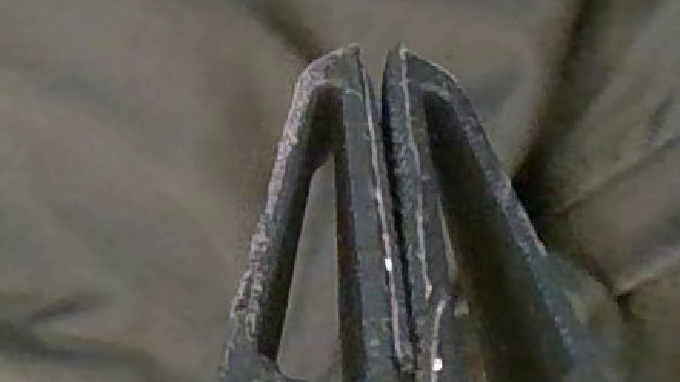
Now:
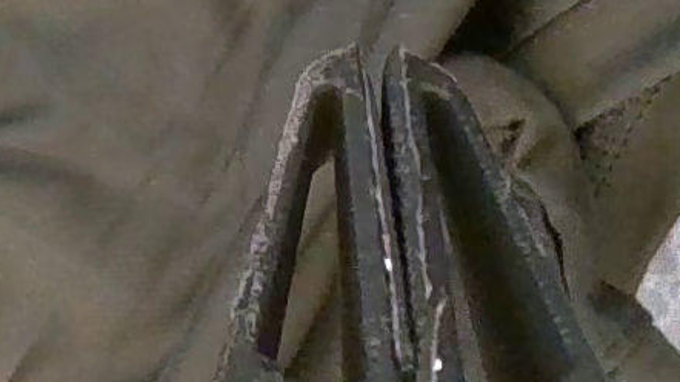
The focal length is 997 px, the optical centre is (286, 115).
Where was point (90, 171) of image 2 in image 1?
[150, 353]
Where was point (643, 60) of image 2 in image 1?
[676, 236]
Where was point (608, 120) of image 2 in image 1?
[646, 290]
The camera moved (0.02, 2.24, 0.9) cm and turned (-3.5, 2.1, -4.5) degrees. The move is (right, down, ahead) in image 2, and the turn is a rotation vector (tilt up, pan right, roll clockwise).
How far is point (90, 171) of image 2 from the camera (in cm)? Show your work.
In image 1: (150, 353)
Lens distortion: small
Corrected for the turn = (150, 353) rotated by (3.5, -2.1, 4.5) degrees = (99, 278)
Shift in y = 278 - 171 = 107 px
Pixels from centre = 278 - 115 = 163 px
Depth = (focal length * move down - pixels from centre * move ahead) / shift = (997 * 2.24 - 163 * 0.9) / 107 = (2233.28 - 146.7) / 107 = 2086.58 / 107 = 19.5 cm
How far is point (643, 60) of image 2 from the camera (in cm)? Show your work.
In image 1: (676, 236)
Lens distortion: small
Corrected for the turn = (676, 236) rotated by (3.5, -2.1, 4.5) degrees = (624, 202)
Shift in y = 202 - 60 = 142 px
Pixels from centre = 202 - 115 = 87 px
Depth = (focal length * move down - pixels from centre * move ahead) / shift = (997 * 2.24 - 87 * 0.9) / 142 = (2233.28 - 78.3) / 142 = 2154.98 / 142 = 15.2 cm
